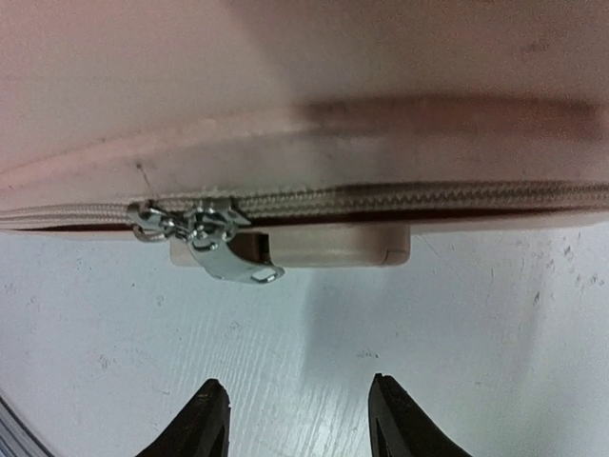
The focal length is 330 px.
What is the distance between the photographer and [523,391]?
5.28 inches

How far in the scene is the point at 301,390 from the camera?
16.8cm

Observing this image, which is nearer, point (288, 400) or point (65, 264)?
point (288, 400)

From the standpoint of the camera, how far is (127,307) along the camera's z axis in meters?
0.208

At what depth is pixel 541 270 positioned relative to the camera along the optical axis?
0.144 meters

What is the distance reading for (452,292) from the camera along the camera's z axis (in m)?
0.157

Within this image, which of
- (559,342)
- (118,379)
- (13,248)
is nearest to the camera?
(559,342)

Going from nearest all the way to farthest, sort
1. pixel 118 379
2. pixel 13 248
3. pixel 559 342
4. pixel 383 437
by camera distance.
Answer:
pixel 383 437
pixel 559 342
pixel 118 379
pixel 13 248

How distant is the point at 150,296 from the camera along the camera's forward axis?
0.669 feet

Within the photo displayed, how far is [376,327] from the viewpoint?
16.4cm

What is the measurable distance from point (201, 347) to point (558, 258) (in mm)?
217

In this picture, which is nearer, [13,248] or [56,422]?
[56,422]

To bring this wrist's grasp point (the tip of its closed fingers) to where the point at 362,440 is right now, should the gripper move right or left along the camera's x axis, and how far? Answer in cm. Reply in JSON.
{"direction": "right", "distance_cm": 3.5}

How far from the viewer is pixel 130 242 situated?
8.55 inches

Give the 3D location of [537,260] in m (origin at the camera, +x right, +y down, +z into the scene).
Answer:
(0.131, 0.017, 0.146)

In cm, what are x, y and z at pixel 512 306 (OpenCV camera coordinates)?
(11.4, 4.1, 14.6)

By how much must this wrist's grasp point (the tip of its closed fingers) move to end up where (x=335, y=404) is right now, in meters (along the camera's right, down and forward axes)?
(0.020, 0.044, 0.067)

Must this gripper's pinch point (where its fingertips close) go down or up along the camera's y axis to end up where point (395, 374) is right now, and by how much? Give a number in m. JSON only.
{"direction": "down", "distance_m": 0.025}

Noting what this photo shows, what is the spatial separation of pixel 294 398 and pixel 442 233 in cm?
12.2

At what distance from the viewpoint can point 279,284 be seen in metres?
0.182

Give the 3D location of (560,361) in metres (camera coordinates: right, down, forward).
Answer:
(0.146, 0.073, 0.131)

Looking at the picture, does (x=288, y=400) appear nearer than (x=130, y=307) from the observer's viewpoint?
Yes

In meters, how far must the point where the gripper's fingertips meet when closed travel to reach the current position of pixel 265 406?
0.094

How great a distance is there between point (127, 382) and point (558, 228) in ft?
0.978

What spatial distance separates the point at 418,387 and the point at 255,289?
0.348 feet

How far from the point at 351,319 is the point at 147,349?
13.9 cm

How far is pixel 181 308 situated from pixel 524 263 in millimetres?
206
